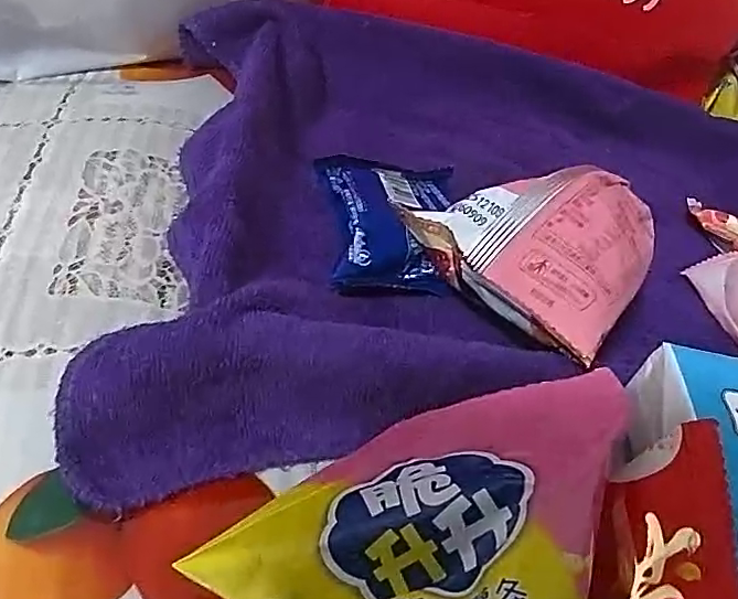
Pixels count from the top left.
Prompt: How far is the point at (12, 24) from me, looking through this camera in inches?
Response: 10.3 inches

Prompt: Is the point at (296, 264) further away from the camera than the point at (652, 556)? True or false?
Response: true

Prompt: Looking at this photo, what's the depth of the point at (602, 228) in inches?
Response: 7.7 inches

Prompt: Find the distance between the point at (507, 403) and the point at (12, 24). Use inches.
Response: 10.8 inches

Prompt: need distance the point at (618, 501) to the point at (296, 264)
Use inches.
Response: 4.8 inches

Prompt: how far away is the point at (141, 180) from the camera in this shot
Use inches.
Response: 9.7 inches

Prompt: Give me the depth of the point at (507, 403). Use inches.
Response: 5.6 inches

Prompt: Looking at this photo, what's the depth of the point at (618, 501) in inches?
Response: 5.3 inches

